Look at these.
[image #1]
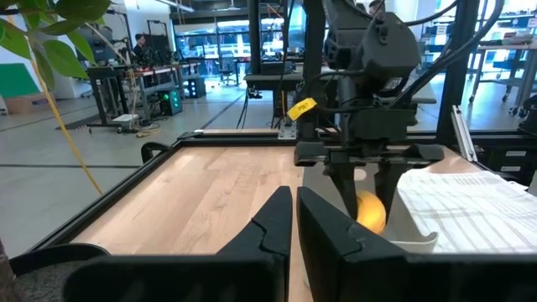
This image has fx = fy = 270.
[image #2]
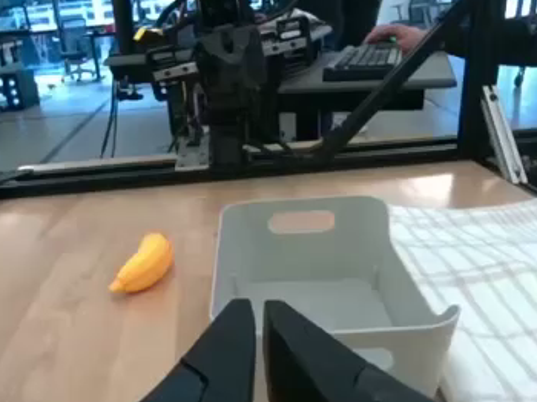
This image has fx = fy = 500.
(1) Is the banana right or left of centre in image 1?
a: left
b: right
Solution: b
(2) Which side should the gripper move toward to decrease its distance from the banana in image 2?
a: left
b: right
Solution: a
